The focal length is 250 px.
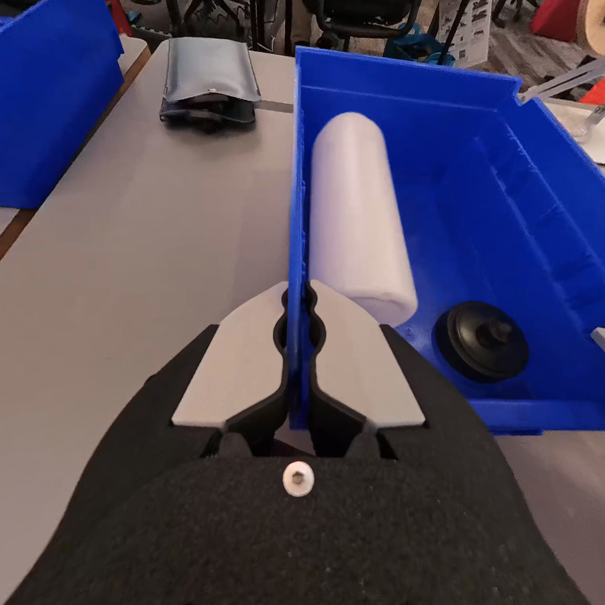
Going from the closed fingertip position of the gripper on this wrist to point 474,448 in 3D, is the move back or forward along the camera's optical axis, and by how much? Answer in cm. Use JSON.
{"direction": "back", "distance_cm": 8.5}

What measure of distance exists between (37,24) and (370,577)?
427 mm

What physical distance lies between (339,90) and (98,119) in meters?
0.30

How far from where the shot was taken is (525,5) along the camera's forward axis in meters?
3.26

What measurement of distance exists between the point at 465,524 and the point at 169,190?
0.32m

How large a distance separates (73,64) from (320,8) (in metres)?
1.38

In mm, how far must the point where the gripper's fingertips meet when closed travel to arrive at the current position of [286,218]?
143

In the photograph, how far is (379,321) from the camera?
0.18 meters

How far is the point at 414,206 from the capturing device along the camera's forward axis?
0.29 m

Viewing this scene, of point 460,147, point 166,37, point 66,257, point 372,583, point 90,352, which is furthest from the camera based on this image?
point 166,37

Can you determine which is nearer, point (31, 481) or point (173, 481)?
point (173, 481)

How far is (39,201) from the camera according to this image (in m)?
0.25

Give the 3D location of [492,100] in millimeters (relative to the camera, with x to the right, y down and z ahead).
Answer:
(184, -195, 245)

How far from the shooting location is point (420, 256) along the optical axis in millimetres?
255

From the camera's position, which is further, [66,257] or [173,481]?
[66,257]

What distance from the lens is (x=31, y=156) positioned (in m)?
0.23

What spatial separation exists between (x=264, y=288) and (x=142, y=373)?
0.360ft

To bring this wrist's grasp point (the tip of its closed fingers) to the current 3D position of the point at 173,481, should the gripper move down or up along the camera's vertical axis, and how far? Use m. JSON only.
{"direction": "down", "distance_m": 0.044}

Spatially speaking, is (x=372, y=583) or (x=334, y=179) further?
(x=334, y=179)

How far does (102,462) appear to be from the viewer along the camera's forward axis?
0.06 meters

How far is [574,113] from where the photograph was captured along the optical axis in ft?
1.44

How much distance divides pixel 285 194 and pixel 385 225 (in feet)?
0.47

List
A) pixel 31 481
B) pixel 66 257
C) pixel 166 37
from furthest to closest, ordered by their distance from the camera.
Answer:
1. pixel 166 37
2. pixel 66 257
3. pixel 31 481

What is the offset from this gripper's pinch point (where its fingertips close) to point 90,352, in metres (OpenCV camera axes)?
(-0.151, 0.046, 0.039)

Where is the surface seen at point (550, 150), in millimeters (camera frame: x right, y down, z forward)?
(197, -121, 202)

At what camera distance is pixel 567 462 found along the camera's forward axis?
7.09 inches

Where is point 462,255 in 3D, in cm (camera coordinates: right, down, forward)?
(16.3, -4.8, 26.0)
